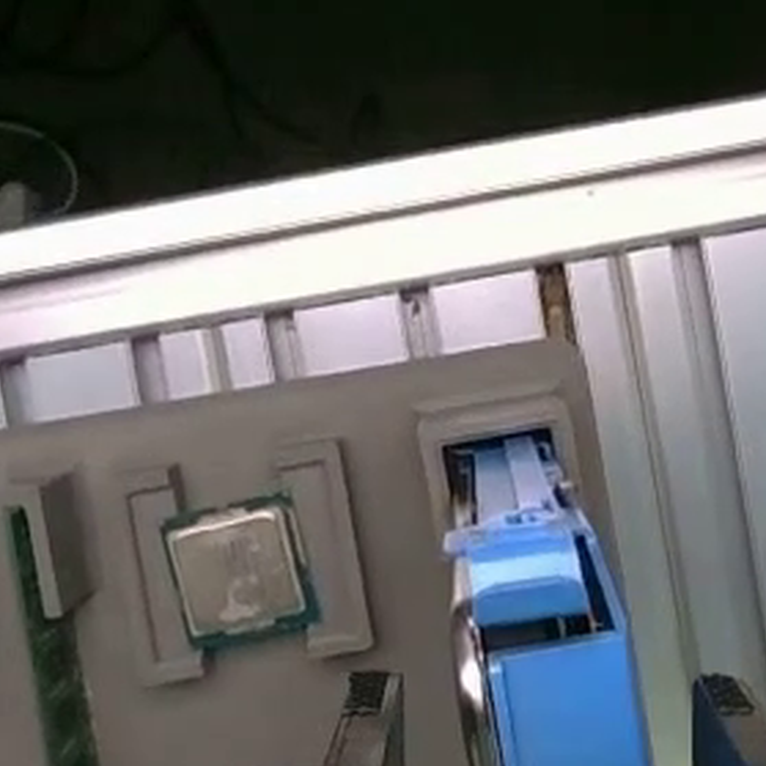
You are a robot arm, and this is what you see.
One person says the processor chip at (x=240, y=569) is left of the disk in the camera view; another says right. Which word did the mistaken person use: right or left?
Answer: Right
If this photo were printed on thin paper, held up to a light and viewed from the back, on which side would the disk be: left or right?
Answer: Left
